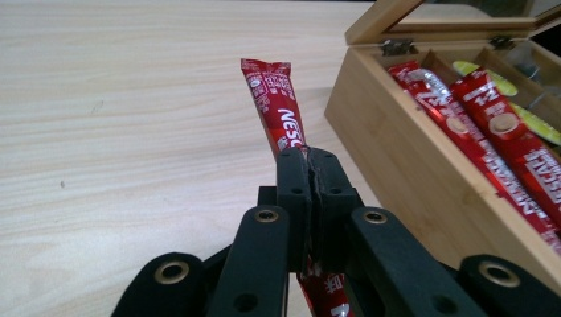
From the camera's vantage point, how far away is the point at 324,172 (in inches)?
3.42

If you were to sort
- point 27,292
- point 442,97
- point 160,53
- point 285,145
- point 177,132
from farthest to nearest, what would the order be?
1. point 160,53
2. point 177,132
3. point 442,97
4. point 27,292
5. point 285,145

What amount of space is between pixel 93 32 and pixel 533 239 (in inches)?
16.41

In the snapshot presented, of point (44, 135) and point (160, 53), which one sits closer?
point (44, 135)

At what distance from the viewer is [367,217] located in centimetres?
7.1

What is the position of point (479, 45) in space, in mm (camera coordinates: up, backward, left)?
(110, -275, -192)

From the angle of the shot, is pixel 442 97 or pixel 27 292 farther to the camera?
pixel 442 97

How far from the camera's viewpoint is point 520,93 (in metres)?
0.25

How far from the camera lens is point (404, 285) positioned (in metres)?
0.05

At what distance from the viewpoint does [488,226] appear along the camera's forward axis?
0.15 metres

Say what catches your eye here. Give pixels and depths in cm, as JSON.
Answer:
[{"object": "red stick sachet", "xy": [275, 105], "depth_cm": 11.4}]

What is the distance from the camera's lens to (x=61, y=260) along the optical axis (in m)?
0.17

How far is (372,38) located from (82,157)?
0.788ft

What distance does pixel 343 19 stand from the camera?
45.1 cm

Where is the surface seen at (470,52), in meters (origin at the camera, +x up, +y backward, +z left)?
(0.102, -0.271, -0.181)

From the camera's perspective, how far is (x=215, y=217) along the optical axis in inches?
7.77

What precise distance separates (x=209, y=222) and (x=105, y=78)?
18.5 cm

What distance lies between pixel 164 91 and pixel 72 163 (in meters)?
0.10
